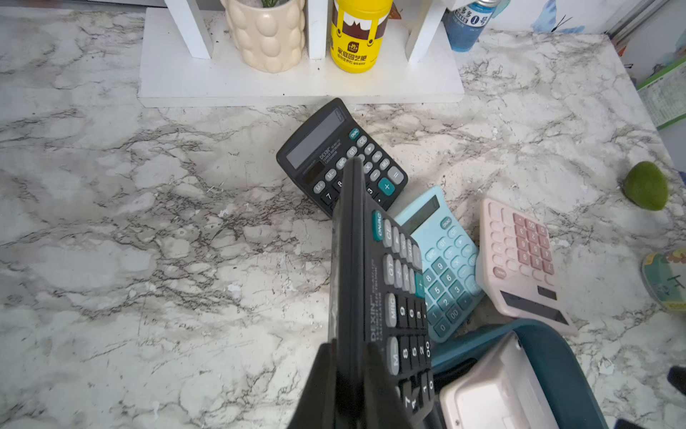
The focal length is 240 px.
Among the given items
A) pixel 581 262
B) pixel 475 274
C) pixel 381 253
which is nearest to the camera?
pixel 381 253

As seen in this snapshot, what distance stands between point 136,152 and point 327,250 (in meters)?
0.267

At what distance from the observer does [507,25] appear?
18.21 inches

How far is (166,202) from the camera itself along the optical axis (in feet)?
0.954

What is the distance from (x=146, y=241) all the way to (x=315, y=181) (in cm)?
20.5

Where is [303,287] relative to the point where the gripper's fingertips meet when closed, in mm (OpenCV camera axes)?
(-52, 27, 193)

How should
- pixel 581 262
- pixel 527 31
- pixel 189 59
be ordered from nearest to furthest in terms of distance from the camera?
1. pixel 189 59
2. pixel 581 262
3. pixel 527 31

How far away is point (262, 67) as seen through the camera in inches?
13.09

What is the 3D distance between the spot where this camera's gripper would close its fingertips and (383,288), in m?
0.039

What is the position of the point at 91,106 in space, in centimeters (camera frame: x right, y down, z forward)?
(-32.8, -13.6, 30.9)

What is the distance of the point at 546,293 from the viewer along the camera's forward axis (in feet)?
0.986

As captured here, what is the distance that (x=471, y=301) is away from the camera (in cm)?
29.9

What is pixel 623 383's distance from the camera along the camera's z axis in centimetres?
31.4

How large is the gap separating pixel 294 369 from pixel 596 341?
40.0cm

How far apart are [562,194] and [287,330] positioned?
0.451m

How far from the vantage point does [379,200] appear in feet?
1.029

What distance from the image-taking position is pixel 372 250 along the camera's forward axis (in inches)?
4.76

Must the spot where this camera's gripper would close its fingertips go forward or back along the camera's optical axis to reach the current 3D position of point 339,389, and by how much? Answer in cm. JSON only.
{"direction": "back", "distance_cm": 2.0}

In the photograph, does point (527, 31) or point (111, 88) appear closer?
point (111, 88)

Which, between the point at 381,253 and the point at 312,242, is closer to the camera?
the point at 381,253

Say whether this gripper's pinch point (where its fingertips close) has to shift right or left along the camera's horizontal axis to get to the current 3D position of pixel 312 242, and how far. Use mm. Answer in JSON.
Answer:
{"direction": "left", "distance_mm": 43}

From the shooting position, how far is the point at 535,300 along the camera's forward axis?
28.7 cm

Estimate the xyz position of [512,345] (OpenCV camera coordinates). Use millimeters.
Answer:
(179, 128, 259)

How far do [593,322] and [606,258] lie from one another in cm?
9.9

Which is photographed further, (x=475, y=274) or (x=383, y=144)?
(x=383, y=144)

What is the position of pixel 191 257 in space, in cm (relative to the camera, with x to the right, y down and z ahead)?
(-17.9, 4.2, 27.9)

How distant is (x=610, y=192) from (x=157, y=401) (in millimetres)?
679
